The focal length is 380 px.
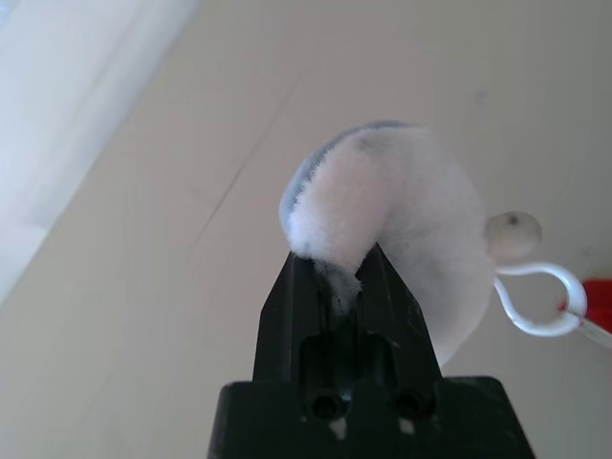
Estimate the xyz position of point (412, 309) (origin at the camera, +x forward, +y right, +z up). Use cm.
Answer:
(9.2, 2.6, -1.9)

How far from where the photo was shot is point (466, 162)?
25.6 cm

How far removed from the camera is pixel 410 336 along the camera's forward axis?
84mm

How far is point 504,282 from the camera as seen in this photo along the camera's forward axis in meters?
0.206

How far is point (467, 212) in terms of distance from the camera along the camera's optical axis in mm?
137

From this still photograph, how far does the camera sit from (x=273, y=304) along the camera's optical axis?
0.098 metres

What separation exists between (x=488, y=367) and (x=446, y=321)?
7.8 centimetres

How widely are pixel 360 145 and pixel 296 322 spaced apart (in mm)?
62

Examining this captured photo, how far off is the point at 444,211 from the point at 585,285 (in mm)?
102

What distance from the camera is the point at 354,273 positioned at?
0.111 metres

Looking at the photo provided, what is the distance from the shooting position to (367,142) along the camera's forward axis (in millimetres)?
123

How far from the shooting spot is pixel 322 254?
11.2 centimetres

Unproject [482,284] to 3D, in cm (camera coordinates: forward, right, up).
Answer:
(14.0, 6.5, -2.0)

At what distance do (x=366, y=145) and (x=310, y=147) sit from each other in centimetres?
25.8

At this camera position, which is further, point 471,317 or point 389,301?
point 471,317

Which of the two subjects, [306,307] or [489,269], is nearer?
[306,307]

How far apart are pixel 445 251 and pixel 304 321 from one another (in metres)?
0.070

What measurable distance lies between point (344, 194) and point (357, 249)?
17 mm

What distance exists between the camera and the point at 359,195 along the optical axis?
11.7cm

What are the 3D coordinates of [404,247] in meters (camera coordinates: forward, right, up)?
(0.133, 0.035, -0.006)
